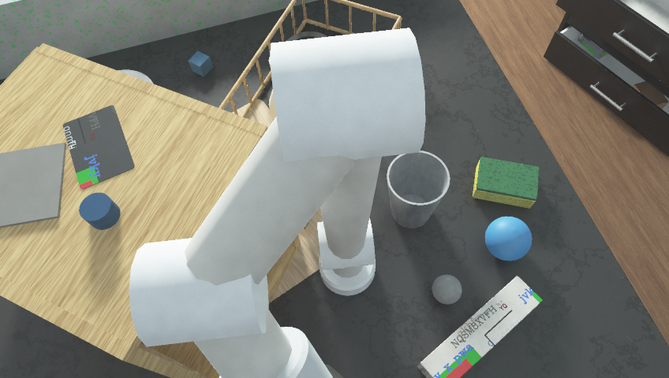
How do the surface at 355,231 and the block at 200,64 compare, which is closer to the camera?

The surface at 355,231.

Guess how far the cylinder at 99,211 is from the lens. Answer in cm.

43.8 centimeters.

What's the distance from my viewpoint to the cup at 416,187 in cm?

79.7 centimeters.

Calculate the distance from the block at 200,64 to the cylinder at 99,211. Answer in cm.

56.0 centimeters.

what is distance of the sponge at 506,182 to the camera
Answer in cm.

78.5 centimeters.

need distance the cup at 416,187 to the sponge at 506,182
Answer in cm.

14.2 centimeters.

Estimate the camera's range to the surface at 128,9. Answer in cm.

97.9 centimeters.

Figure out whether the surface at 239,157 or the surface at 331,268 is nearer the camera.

The surface at 239,157.

